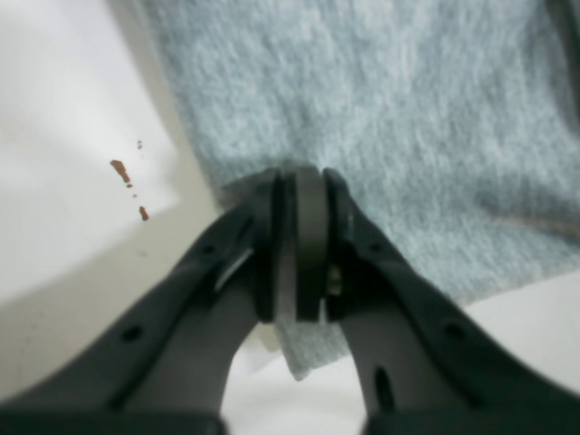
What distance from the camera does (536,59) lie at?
0.14 m

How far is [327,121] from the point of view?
0.12 meters

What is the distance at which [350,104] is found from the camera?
0.12 meters

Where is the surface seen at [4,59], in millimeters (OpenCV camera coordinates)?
(-86, -47, 108)

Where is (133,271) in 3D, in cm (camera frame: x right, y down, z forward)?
(-5.5, 1.9, 12.8)

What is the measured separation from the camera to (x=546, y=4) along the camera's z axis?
12.8cm

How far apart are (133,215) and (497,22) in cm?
14.7

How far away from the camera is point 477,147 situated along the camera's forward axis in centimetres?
13.7

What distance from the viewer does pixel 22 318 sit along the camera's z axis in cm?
13.1

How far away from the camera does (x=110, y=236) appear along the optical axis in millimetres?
124

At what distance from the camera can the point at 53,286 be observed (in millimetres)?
128

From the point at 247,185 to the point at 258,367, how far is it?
2.96 inches

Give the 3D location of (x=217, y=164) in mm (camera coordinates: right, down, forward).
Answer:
(-23, -17, 117)

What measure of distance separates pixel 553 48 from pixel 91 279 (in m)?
0.19

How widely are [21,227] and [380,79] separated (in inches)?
5.22

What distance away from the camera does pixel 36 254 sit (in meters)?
0.12

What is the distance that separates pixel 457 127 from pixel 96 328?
0.504 feet

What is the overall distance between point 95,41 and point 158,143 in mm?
34
